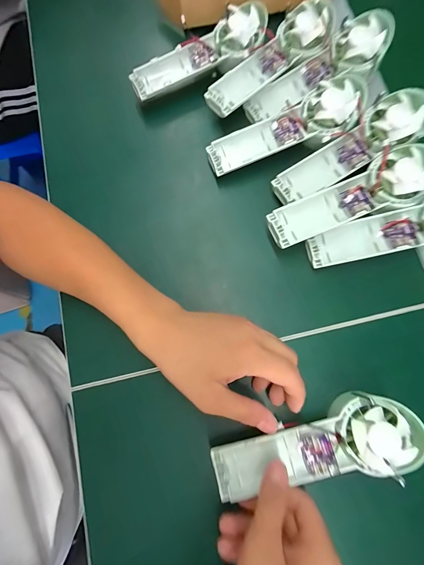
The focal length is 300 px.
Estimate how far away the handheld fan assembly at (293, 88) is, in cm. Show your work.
Endpoints: (253, 123), (390, 11)
Real span ≈ 20.9 cm
Span in the image = √((390 − 253)² + (123 − 11)²) = 177 px
Distance = focal length × real span ÷ span in the image = 300 × 20.9 ÷ 177 = 35.4 cm
